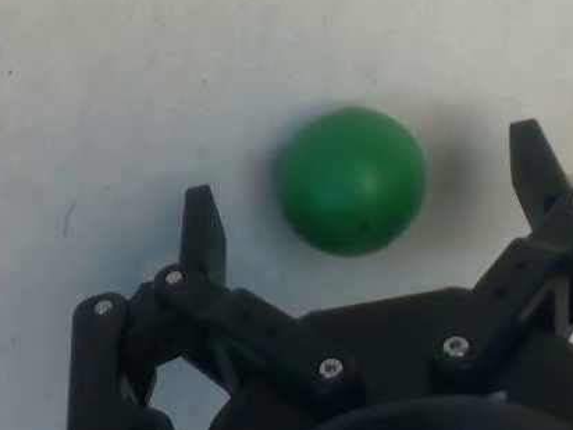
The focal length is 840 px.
What's the camera depth reading for the green ball? Measure in centimeters. Roughly is fine.
Around 23 cm.
Does the green ball fit in 2.5 cm of space side to side? Write 1 for yes and 0 for no.
0
